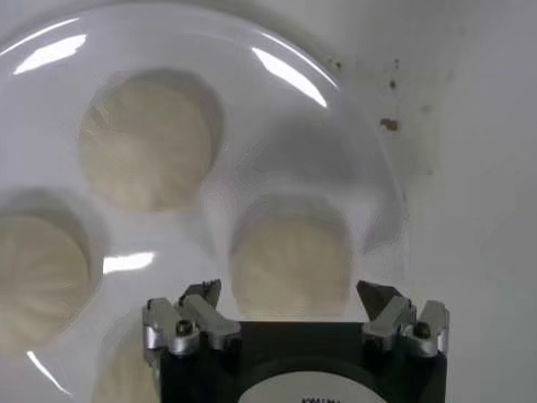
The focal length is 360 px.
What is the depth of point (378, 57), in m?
0.27
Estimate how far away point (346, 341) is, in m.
0.15
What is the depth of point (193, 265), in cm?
25.0
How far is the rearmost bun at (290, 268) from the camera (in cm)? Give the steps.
Real span ≈ 8.7 cm
Opposite edges: (231, 268), (350, 268)
Span in pixels = 350 - 231 = 119 px
Distance from the camera = focal length * real span / span in pixels = 360 * 8.7 / 119 = 26.3 cm
